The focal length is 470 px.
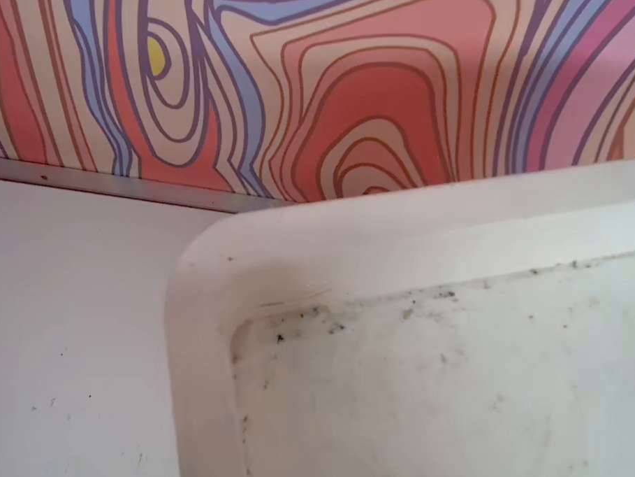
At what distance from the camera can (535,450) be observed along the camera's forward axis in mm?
146

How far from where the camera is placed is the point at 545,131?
397 mm

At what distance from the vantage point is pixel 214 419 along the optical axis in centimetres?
11.2

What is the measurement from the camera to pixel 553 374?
158 millimetres

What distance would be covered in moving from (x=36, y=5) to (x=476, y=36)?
12.16 inches

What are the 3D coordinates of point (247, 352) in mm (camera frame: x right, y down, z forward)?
(-23, 34, 147)

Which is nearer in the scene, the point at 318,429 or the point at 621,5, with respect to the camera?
the point at 318,429

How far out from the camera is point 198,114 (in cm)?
40.4

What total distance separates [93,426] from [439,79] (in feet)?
1.19

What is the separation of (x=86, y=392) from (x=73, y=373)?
0.062 feet

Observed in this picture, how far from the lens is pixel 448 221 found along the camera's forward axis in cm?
14.8

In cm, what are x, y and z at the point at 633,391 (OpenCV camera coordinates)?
(10.4, 4.8, 15.9)

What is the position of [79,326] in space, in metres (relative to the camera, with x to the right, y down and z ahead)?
(-0.202, 0.071, 0.382)

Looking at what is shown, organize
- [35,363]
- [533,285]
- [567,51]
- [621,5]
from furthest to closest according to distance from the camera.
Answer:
[35,363], [567,51], [621,5], [533,285]

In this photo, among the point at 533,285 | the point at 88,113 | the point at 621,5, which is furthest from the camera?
the point at 88,113

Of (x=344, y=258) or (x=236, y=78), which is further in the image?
(x=236, y=78)

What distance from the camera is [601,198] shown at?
0.16 m

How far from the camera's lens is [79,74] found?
37.7 centimetres

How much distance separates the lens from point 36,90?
0.39m

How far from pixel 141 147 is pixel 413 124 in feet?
0.82

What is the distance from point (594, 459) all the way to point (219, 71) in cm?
33.2

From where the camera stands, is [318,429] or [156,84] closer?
[318,429]

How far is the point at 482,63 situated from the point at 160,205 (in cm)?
29.9
